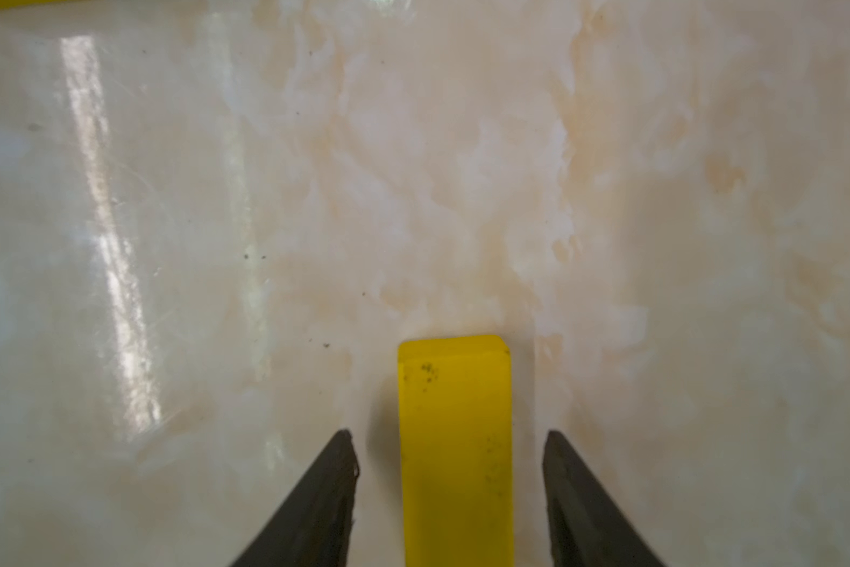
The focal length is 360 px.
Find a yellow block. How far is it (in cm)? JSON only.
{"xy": [460, 522], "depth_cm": 8.8}
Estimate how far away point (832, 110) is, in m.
0.127
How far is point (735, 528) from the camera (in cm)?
13.2
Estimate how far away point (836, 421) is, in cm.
13.7
